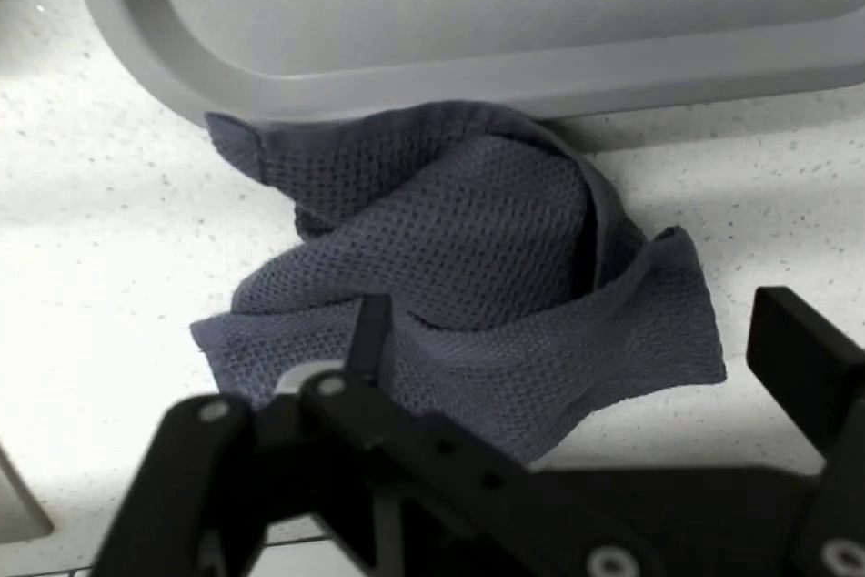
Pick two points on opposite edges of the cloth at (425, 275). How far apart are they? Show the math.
True size: about 18.2 cm
Opposite edges: (265, 264), (708, 297)
Size in pixels = sqrt((708 - 265)^2 + (297 - 264)^2) = 444 px
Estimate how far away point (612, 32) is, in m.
0.239
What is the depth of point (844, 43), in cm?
23.8
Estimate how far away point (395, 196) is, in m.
0.230
